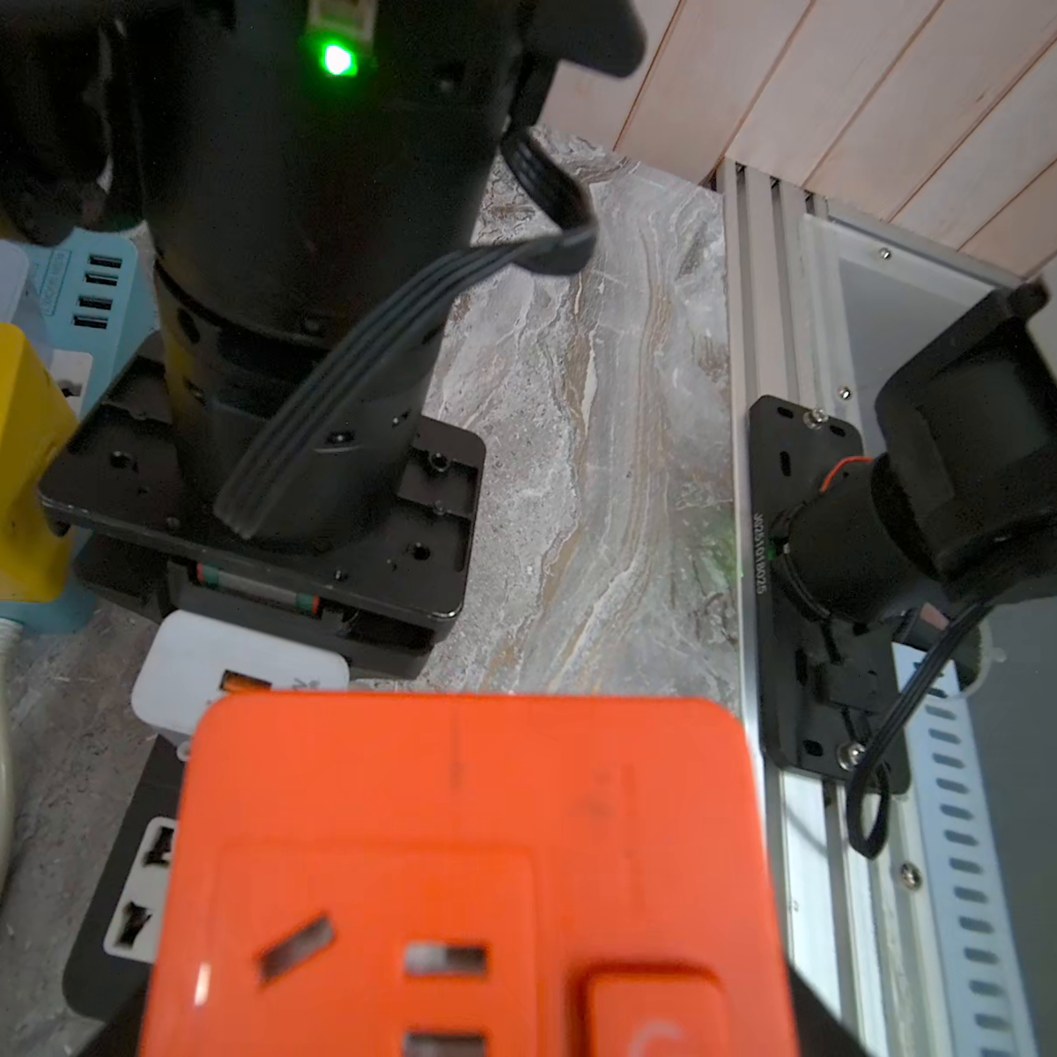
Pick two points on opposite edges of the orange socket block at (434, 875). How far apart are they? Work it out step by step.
Real span ≈ 5.9 cm
Edges: (171, 875), (768, 875)
Apparent span = 768 - 171 = 597 px
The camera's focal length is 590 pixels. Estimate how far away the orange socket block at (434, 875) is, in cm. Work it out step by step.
Depth = focal length · real span / apparent span = 590 · 5.9 / 597 = 5.8 cm
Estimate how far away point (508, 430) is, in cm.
30.5
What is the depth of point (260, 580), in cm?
14.3
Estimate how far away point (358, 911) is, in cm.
5.6
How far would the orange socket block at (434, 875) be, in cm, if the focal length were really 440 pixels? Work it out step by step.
Depth = focal length · real span / apparent span = 440 · 5.9 / 597 = 4.3 cm
